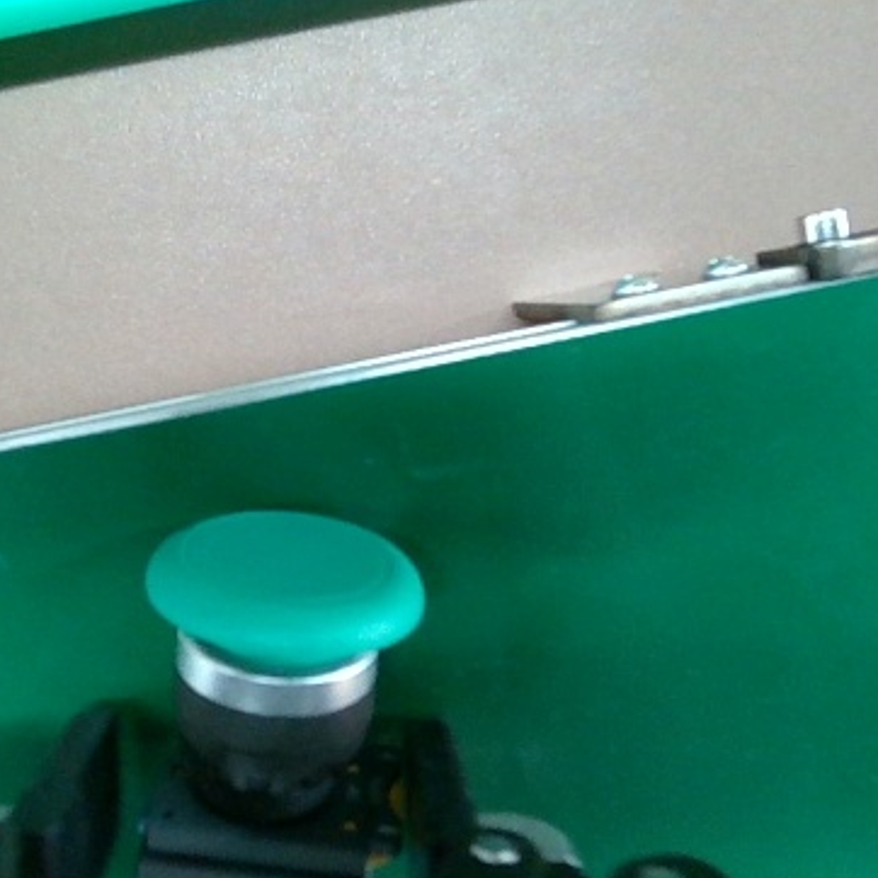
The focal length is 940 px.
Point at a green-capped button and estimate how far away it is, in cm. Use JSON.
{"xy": [287, 593], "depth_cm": 12.8}
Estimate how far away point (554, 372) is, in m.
0.145
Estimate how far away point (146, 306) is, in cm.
21.7
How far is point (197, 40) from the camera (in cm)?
20.6
